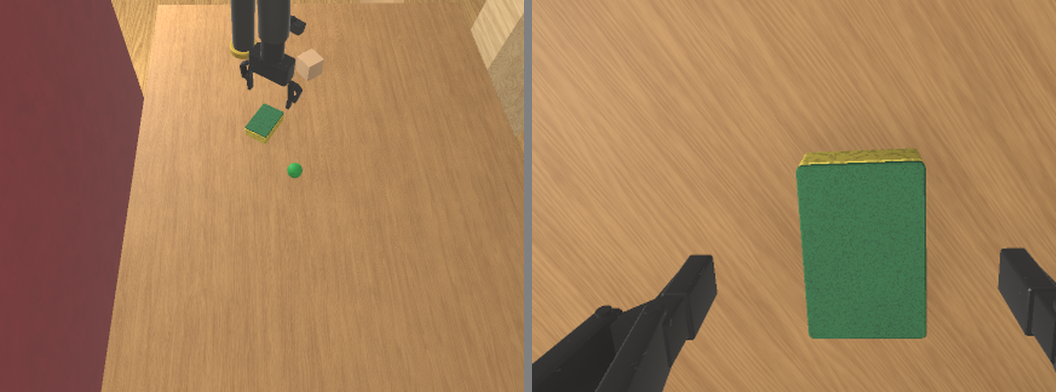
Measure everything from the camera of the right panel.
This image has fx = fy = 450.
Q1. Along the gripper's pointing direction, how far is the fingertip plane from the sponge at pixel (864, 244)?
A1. 6 cm

